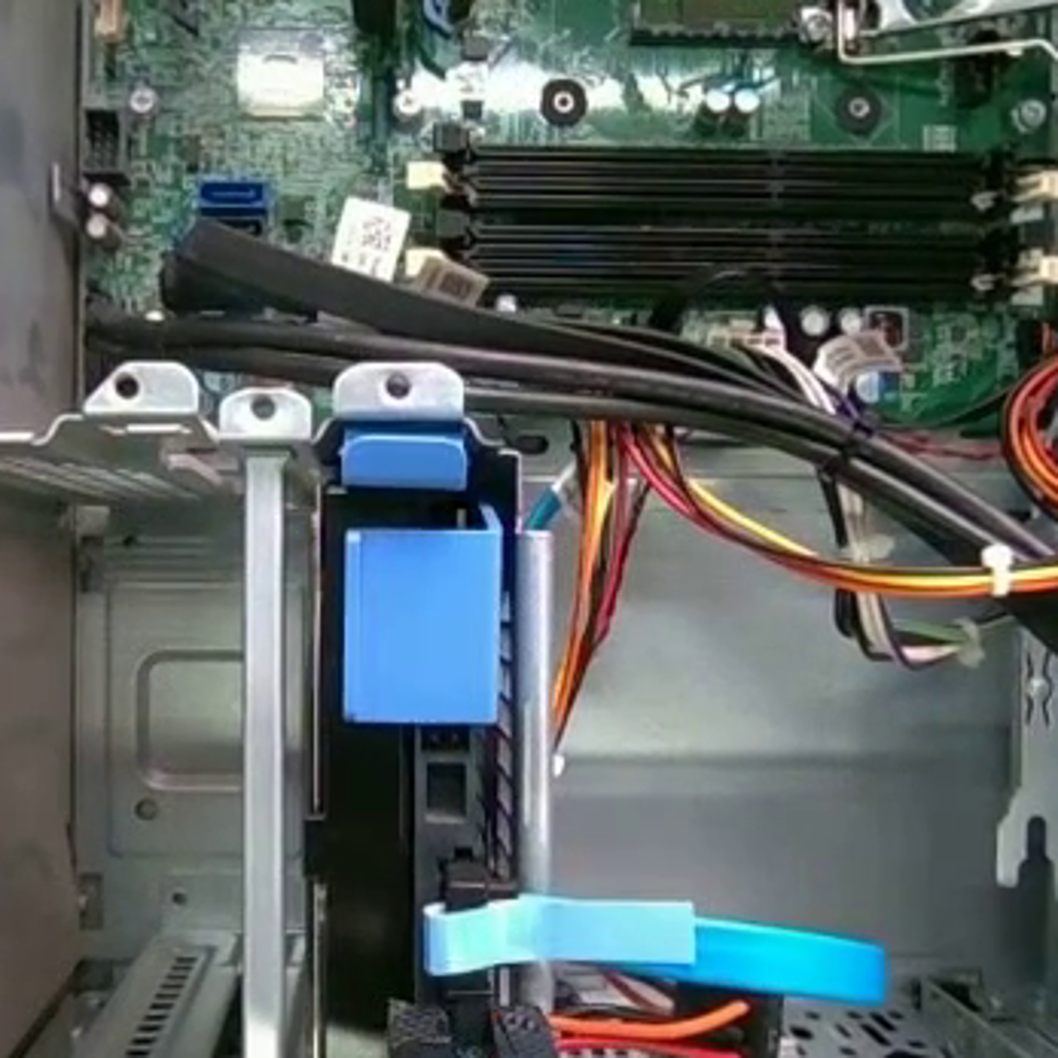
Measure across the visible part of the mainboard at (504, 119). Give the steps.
Physical span ≈ 24.2 cm
Opposite edges: (86, 109), (1049, 134)
Span in pixels = √((1049 - 86)² + (134 - 109)²) = 963 px
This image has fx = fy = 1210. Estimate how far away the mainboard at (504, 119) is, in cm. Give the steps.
Distance from the camera = focal length × physical span / span in pixels = 1210 × 24.2 / 963 = 30.4 cm
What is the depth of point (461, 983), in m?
0.167
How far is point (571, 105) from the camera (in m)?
0.301
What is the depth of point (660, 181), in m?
0.296
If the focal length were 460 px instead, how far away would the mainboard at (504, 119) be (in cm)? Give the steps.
Distance from the camera = focal length × physical span / span in pixels = 460 × 24.2 / 963 = 11.6 cm
